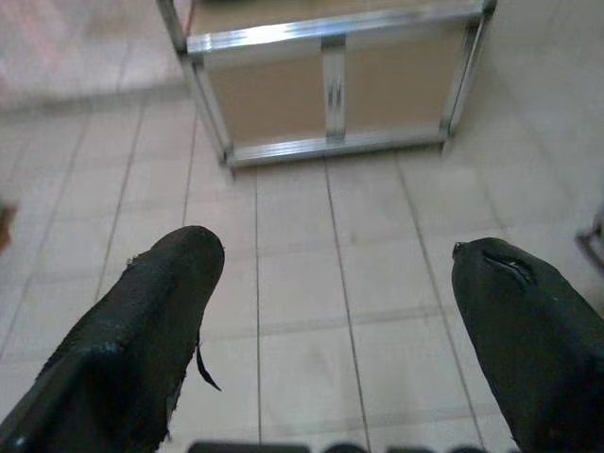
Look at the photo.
<question>Is the gap between the camera and the spot at x=396, y=265 smaller than 0.42 metres? (yes/no)</question>
<answer>no</answer>
<question>between the spot at x=247, y=339 and the spot at x=587, y=122 which is further from camera</question>
<answer>the spot at x=587, y=122</answer>
<question>How far away from the viewer does the spot at x=462, y=225 sit?</question>
<answer>0.899 metres</answer>
<question>which one closer to camera, the spot at x=336, y=332 or the spot at x=10, y=261?</question>
<answer>the spot at x=336, y=332</answer>
<question>I want to know how far the spot at x=563, y=132 is from the camera.</question>
<answer>0.994 metres</answer>
<question>Q: distance between the spot at x=396, y=265 and the spot at x=563, y=132?</question>
<answer>0.588 metres</answer>
